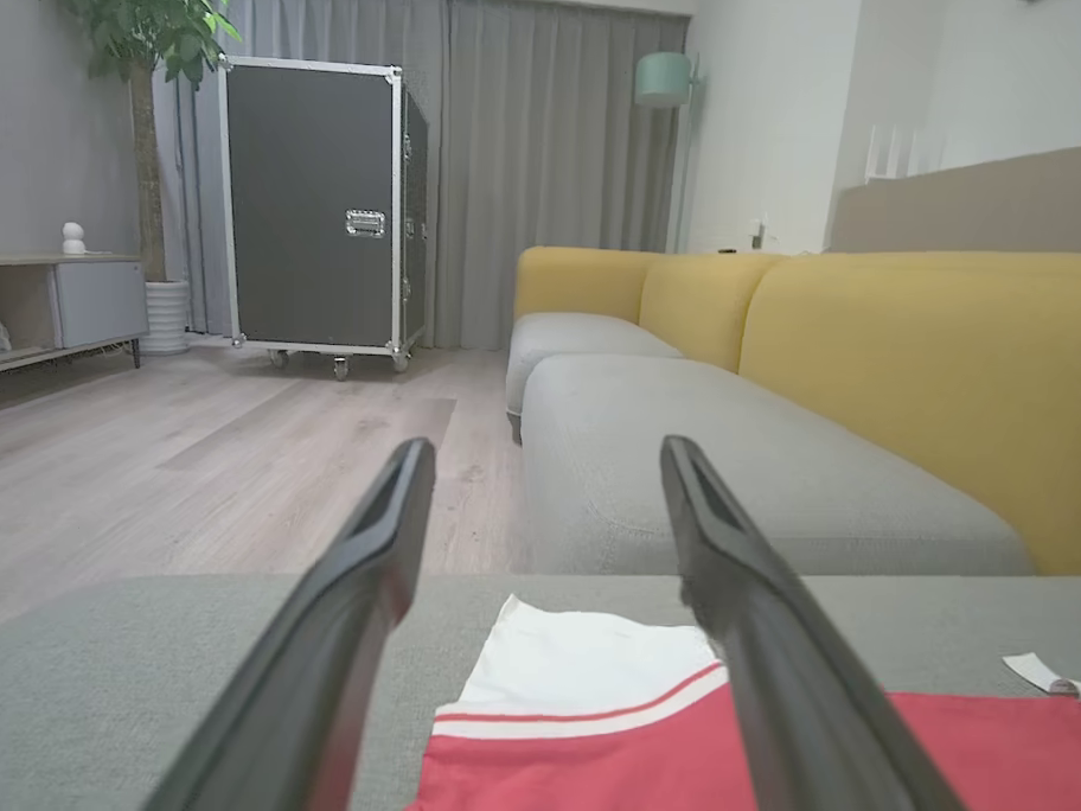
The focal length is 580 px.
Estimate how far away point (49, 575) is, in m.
1.015
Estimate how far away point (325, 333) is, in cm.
254.5
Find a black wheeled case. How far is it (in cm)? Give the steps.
Location: (319, 206)
Edges: (317, 352), (322, 61)
Apparent size = √((322 - 317)² + (352 - 61)²) = 291 px
Physical size ≈ 117.4 cm
Depth = focal length · physical size / apparent size = 580 · 117.4 / 291 = 234.0 cm
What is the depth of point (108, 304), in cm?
231.5
